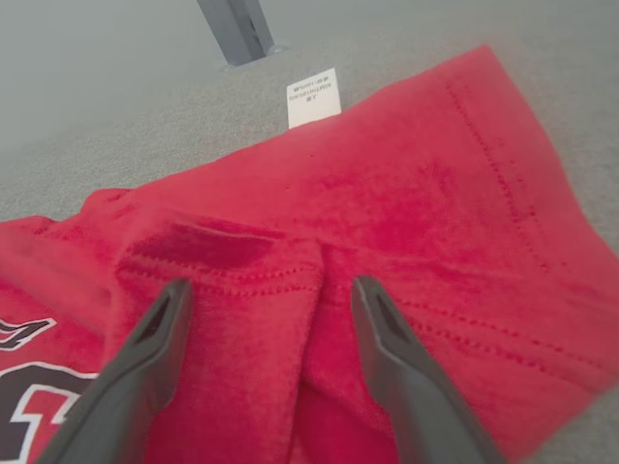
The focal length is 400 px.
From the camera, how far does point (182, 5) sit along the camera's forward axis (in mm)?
508

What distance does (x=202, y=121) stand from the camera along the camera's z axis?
0.241m

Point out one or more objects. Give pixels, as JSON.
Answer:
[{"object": "hem", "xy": [236, 272]}]

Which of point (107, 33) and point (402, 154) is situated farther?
point (107, 33)

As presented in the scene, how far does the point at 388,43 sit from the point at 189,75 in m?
0.428

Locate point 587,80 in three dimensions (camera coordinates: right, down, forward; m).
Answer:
(0.106, -0.058, 0.165)

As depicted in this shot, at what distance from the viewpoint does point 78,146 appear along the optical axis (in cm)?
28.8

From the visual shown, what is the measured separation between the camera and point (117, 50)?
1.822 ft

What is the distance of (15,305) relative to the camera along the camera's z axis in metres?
0.165

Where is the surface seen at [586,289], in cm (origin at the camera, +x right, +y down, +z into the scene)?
(7.1, 1.5, 10.8)

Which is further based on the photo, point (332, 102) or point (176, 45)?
point (176, 45)

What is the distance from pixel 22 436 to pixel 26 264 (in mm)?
79

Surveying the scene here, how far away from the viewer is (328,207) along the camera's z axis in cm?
14.8

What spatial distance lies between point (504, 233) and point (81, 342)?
5.89 inches

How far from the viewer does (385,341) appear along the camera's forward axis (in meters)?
0.084

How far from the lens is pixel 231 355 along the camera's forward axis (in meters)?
0.102

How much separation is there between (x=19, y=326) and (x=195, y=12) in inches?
19.26

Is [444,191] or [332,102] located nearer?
[444,191]
